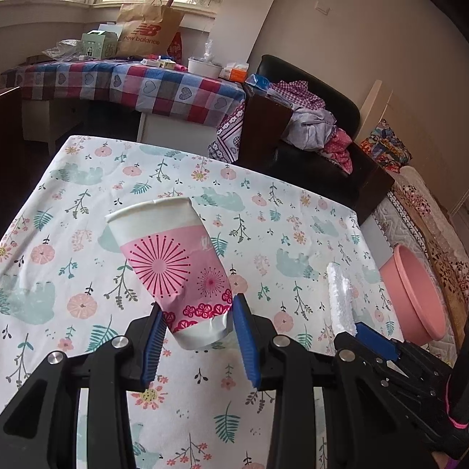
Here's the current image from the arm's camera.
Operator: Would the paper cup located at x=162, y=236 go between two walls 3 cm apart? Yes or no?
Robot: no
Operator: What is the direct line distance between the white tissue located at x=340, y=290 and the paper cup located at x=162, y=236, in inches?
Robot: around 7.7 in
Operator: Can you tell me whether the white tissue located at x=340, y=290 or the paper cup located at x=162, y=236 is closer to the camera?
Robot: the paper cup
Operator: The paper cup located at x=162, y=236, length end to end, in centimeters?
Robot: around 8.5 cm
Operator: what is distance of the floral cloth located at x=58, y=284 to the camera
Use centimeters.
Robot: around 14.8 cm
